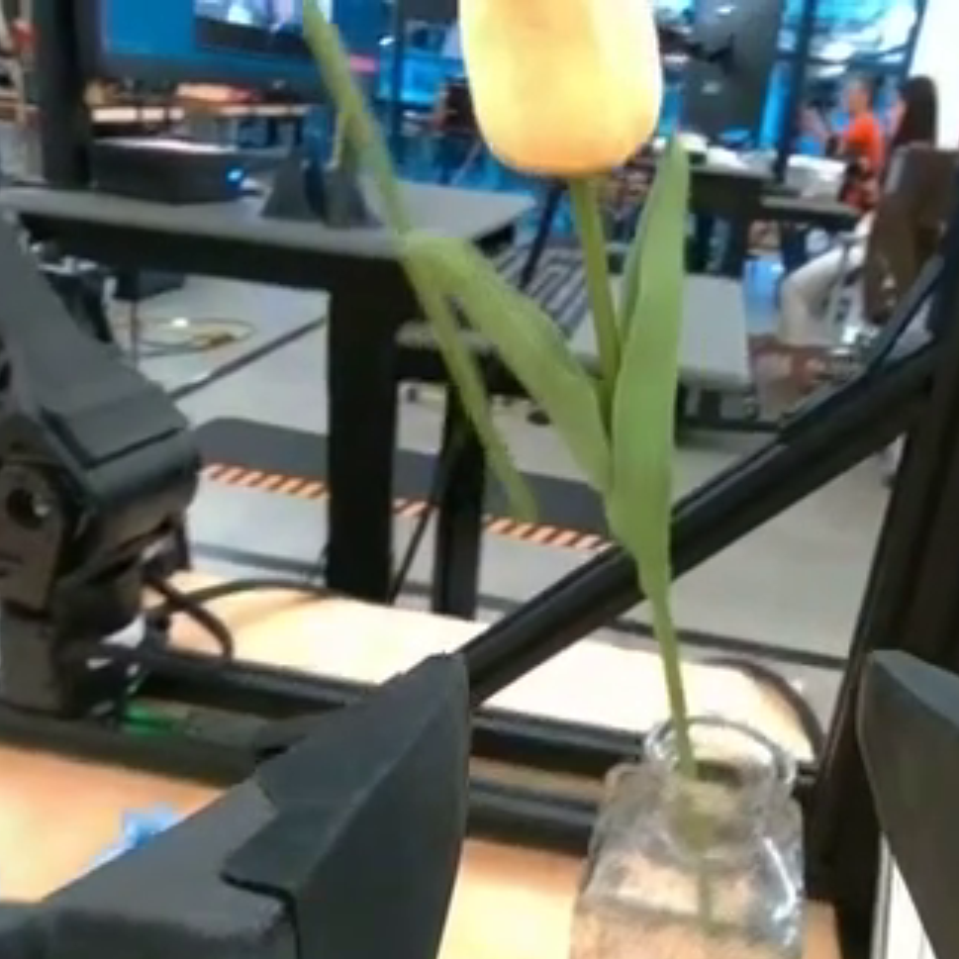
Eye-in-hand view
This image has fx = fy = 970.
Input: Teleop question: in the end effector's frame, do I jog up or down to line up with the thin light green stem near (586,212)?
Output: To aim directly at the thin light green stem near (586,212), the end effector must shift, in its own frame, up.
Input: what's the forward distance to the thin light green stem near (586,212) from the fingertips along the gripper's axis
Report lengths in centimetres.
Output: The along-axis distance from the fingertips to the thin light green stem near (586,212) works out to 10 centimetres.
